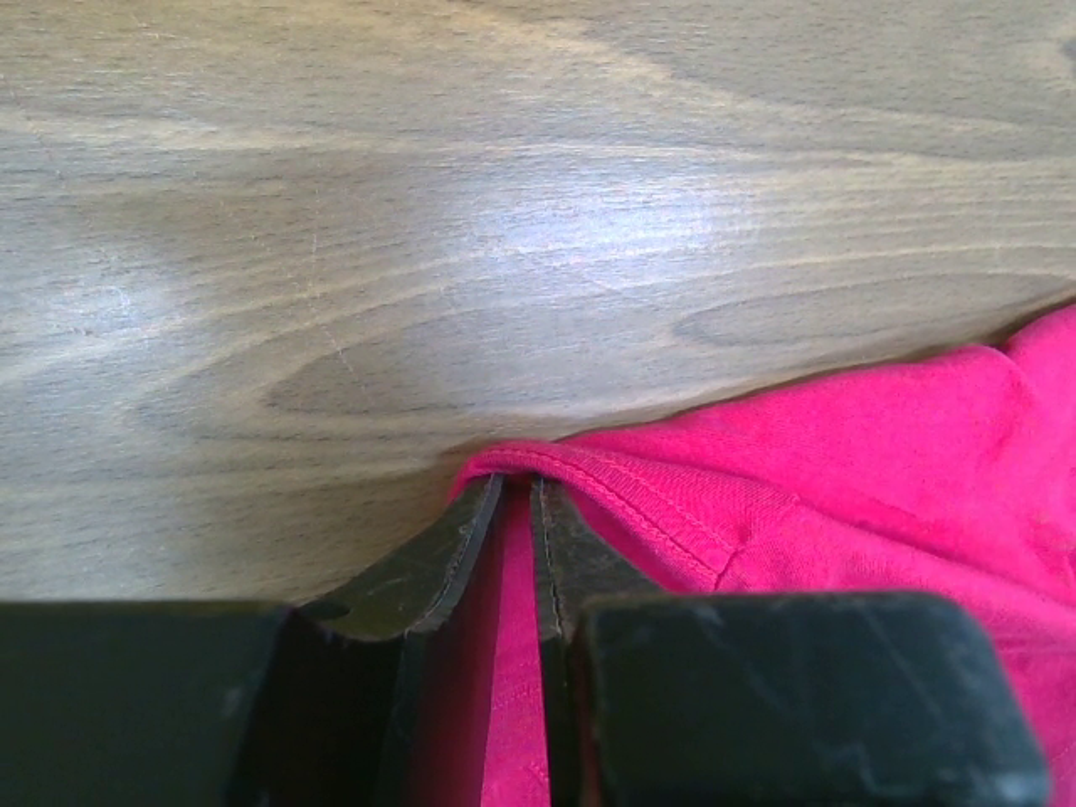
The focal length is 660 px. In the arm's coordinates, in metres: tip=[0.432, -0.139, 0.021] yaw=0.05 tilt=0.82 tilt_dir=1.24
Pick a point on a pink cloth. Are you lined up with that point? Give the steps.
Pink cloth: pixel (925, 474)
Where the gripper would land if it went straight down: (516, 484)
Offset right in the image ≈ 0.123 m
Offset up in the image ≈ -0.008 m
Image right, in the arm's axes = (cos(yaw), sin(yaw)) = (cos(0.05), sin(0.05)) = (0.999, 0.050)
Image up, in the arm's axes = (-sin(yaw), cos(yaw)) = (-0.050, 0.999)
Move = offset right × image right + offset up × image up = 0.123 × (0.999, 0.050) + (-0.008) × (-0.050, 0.999) = (0.123, -0.002) m
New position = tip + move = (0.432, -0.139) + (0.123, -0.002) = (0.555, -0.141) m
Length of the move = √(0.123² + (-0.002)²) = 0.123 m
Lined up (within 0.02 m)? 0.123 ≥ 0.02, so no
